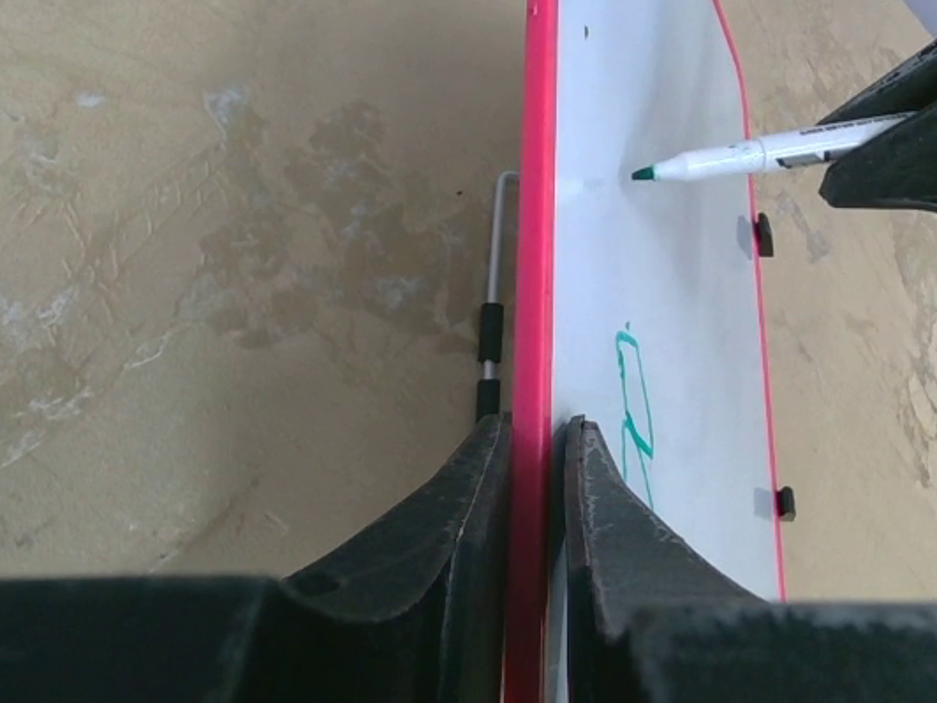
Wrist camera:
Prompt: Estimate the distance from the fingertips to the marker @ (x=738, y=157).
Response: 9.7 cm

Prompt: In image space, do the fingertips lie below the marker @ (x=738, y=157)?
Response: yes

